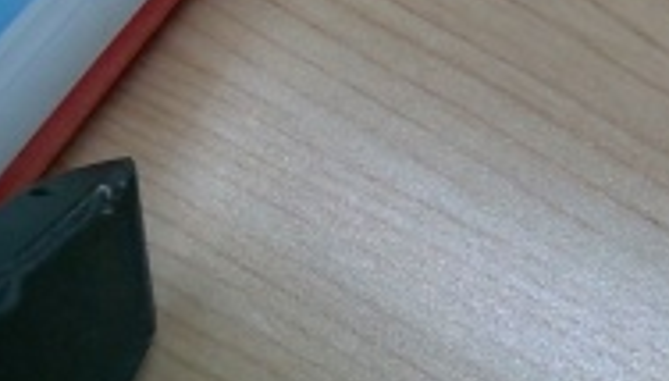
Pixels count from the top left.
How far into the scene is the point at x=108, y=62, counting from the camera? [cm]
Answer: Somewhere near 11.0 centimeters.
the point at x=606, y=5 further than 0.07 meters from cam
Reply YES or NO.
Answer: YES
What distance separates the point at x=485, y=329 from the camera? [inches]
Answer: Somewhere near 3.9 inches.
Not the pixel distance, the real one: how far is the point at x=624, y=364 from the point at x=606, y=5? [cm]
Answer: Just about 5.5 centimeters.
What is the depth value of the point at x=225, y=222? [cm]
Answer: Approximately 11.0 centimeters.
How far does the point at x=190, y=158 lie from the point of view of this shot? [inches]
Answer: It's roughly 4.5 inches from the lens.
